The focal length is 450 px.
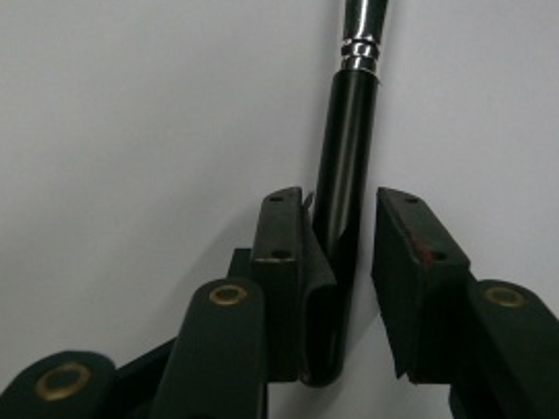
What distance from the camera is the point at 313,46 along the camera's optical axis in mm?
124

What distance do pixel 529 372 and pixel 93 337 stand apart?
0.091 metres

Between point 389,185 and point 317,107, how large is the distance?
2.8 centimetres

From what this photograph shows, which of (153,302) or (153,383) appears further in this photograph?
(153,302)

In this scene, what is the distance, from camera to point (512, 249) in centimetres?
11.0

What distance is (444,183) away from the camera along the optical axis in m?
0.114

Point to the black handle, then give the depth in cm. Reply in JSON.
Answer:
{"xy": [344, 163], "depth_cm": 9.4}

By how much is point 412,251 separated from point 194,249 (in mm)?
57

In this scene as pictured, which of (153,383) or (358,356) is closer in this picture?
(153,383)

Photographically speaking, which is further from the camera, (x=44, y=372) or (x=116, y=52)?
(x=116, y=52)

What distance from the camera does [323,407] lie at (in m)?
0.101

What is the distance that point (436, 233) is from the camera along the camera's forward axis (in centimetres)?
7.7

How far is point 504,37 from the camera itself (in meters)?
0.124

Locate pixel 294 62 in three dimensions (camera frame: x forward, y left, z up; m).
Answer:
(0.123, -0.004, 0.041)

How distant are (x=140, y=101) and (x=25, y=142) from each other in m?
0.031

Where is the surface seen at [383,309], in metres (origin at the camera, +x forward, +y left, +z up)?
(0.087, -0.020, -0.020)

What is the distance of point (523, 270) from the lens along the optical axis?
10.8 centimetres

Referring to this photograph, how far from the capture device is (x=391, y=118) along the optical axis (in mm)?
118
